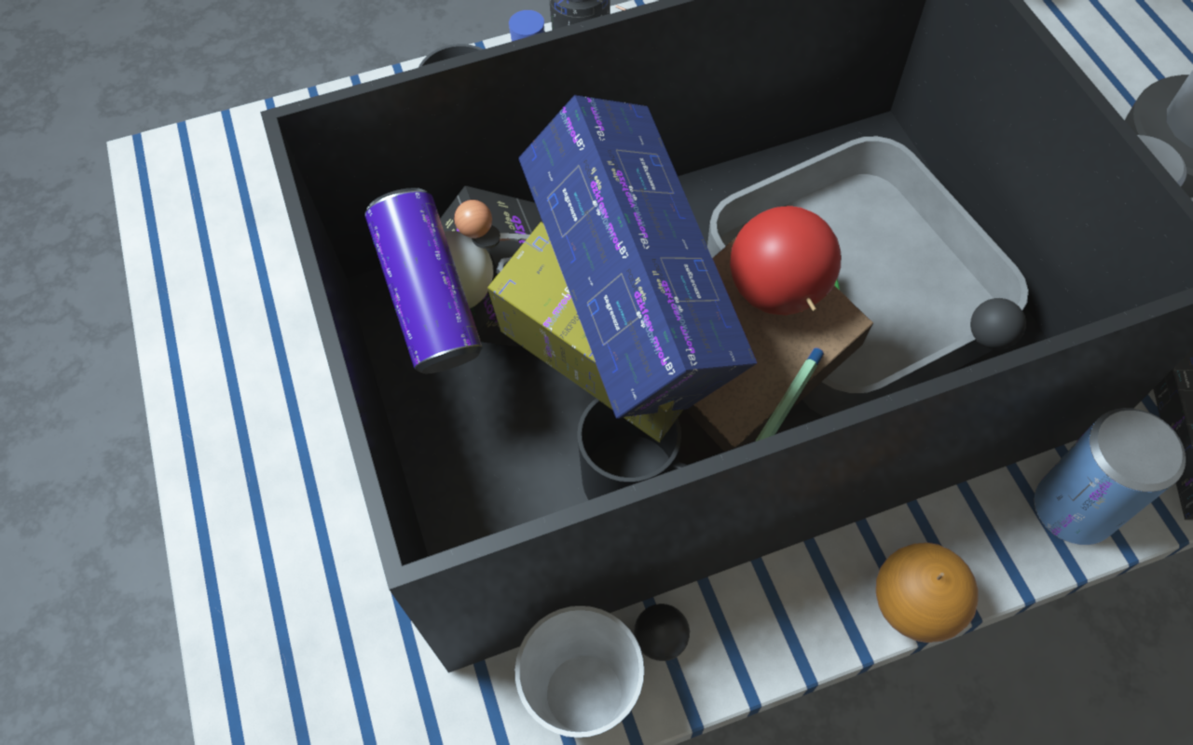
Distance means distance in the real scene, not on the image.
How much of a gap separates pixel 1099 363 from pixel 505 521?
46.5cm

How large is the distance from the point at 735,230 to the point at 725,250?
0.568 ft

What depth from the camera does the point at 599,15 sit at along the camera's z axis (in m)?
1.00

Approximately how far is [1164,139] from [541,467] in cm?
68.0

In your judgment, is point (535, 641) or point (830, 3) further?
point (830, 3)

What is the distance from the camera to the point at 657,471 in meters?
0.75

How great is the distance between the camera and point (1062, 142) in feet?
2.61

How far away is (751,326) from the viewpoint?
0.78 metres

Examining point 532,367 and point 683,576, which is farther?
point 532,367

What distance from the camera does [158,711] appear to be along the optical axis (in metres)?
1.36

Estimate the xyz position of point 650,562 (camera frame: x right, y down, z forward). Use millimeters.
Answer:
(38, 137, 718)

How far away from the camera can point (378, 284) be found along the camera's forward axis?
94.9 cm

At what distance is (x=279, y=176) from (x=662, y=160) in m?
0.28

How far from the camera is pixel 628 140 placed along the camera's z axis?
685mm

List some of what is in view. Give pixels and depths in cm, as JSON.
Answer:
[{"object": "can", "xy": [1109, 476], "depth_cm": 71.1}]

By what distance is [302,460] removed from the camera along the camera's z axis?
2.838ft

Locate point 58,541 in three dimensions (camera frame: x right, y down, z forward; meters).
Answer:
(-0.797, 0.251, 1.480)

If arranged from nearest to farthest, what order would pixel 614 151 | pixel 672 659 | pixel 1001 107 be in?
pixel 614 151 < pixel 672 659 < pixel 1001 107
